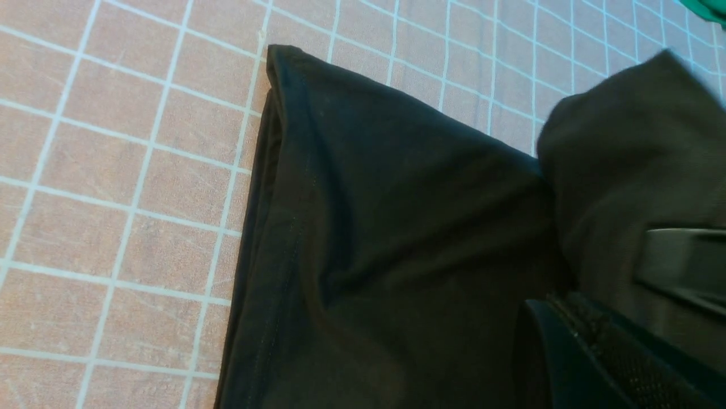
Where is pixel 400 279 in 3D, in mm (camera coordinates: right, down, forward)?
(24, 45, 340)

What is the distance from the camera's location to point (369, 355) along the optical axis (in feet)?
1.04

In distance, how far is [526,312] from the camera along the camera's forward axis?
4.34 inches

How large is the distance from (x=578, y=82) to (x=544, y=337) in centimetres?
45.5

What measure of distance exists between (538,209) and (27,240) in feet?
1.11

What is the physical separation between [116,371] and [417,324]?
0.18 meters

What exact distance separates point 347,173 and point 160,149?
116mm

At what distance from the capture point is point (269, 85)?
0.34 meters

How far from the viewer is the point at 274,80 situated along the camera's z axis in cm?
32.7

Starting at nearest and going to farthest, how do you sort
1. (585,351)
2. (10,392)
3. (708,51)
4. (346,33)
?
1. (585,351)
2. (10,392)
3. (346,33)
4. (708,51)

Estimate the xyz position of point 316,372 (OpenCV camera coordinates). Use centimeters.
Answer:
(-2.8, 9.5, 30.2)

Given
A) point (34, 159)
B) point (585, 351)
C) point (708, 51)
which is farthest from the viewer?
point (708, 51)

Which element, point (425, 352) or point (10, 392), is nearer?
point (10, 392)

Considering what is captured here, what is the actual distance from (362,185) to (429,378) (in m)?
0.13

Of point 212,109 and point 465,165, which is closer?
point 212,109

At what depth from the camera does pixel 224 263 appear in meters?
0.30

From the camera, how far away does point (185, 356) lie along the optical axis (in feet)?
0.90

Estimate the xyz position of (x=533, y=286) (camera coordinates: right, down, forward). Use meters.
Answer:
(0.128, 0.057, 0.389)

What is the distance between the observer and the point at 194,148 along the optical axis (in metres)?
0.31

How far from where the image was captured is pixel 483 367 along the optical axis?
35.2 centimetres

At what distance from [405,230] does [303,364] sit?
0.366 ft

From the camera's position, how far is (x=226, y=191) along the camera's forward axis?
0.31 m

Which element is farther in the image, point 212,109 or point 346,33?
point 346,33
